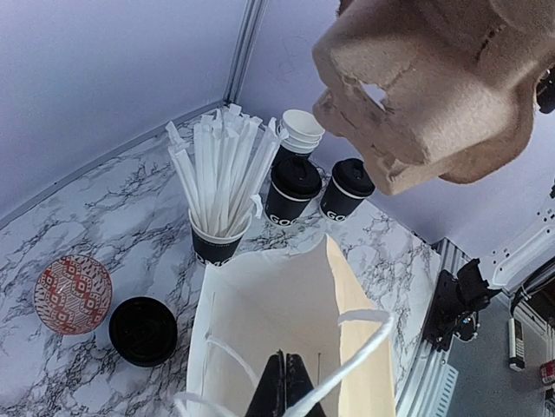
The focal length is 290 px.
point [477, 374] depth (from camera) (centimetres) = 46.0
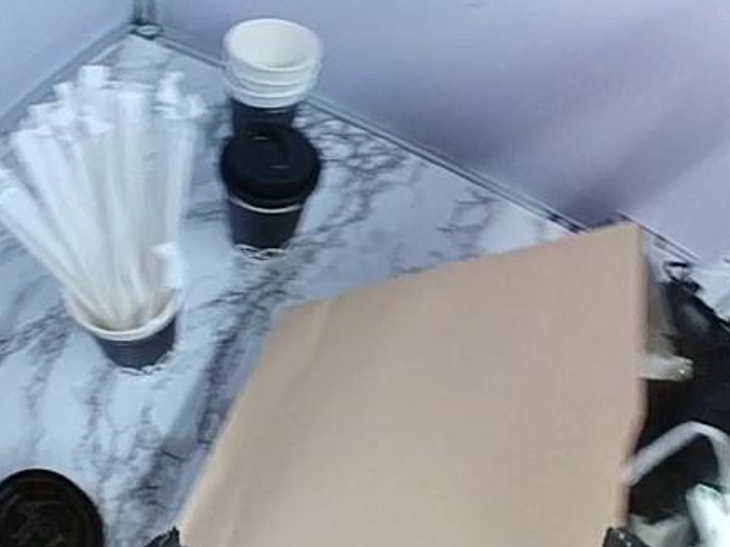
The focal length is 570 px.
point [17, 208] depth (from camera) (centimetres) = 28.5
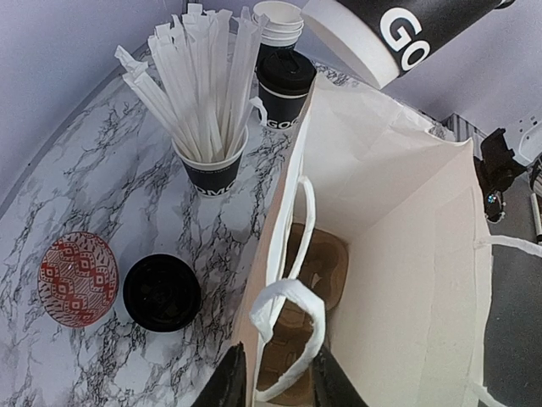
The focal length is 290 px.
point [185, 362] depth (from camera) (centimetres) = 30.8
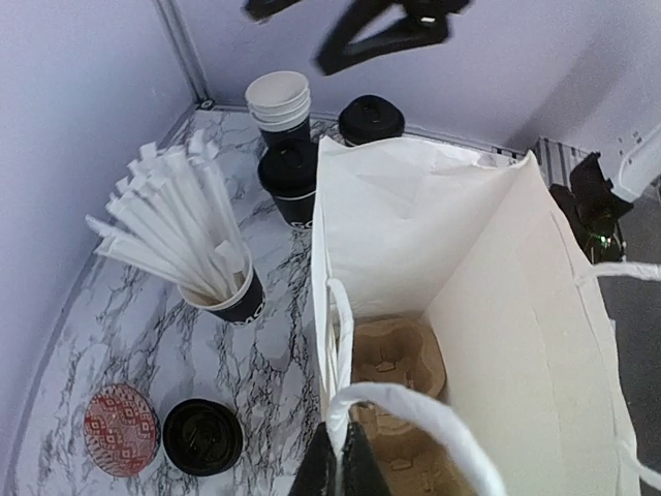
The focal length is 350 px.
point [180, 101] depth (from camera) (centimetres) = 66.2
